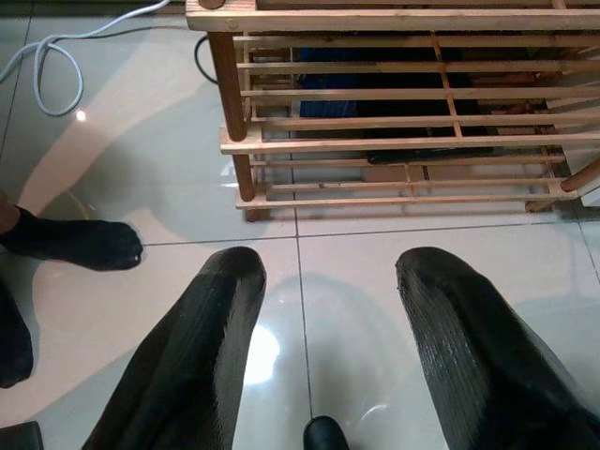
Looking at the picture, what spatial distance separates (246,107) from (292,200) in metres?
0.259

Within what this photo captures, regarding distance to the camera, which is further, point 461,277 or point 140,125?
point 140,125

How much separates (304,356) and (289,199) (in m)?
0.300

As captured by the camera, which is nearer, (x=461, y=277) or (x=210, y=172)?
(x=461, y=277)

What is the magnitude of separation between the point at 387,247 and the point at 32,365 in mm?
662

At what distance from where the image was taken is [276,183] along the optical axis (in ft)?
2.560

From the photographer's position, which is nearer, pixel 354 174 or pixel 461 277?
pixel 461 277

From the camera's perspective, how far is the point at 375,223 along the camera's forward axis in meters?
0.754

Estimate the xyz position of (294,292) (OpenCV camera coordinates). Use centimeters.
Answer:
(-1.6, 12.5, 70.5)

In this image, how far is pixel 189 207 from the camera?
749mm

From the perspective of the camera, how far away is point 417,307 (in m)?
0.092

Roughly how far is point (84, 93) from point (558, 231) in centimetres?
103.9

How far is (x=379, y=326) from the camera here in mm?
693

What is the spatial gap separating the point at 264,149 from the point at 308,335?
0.346 meters

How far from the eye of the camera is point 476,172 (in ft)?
2.660

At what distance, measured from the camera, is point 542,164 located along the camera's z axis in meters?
0.829

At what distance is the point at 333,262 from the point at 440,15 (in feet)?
1.609

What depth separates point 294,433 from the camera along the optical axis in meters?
0.635

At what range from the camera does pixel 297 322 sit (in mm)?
689

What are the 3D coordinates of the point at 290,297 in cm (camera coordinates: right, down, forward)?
(-2.5, 13.5, 70.1)

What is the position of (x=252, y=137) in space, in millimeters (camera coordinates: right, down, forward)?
(-70, -119, 523)
